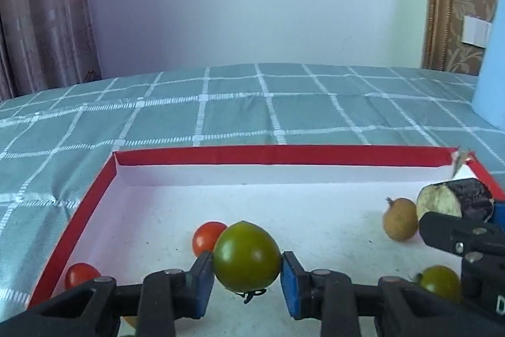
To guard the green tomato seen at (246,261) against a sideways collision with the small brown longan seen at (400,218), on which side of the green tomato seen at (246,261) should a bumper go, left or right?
right
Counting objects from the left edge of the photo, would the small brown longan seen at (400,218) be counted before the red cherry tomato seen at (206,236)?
no
